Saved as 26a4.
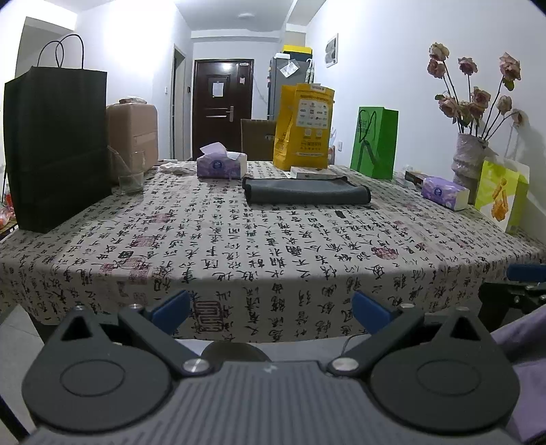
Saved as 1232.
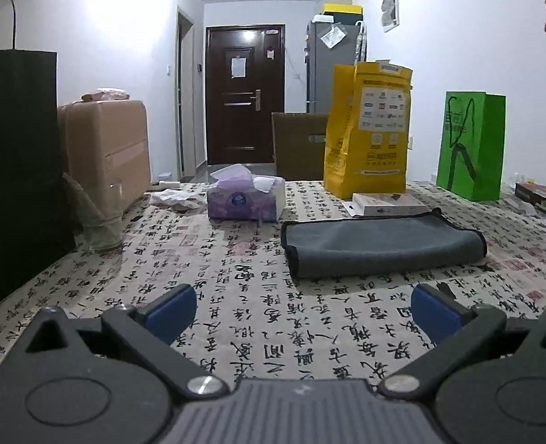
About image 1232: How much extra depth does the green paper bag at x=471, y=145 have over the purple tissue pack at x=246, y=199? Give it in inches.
3.8
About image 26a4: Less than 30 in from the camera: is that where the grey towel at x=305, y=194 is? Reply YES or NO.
YES
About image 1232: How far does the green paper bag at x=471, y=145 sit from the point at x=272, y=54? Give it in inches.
169.2
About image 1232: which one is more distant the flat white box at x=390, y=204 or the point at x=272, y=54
point at x=272, y=54
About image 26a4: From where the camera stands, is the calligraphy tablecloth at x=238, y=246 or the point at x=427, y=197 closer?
calligraphy tablecloth at x=238, y=246
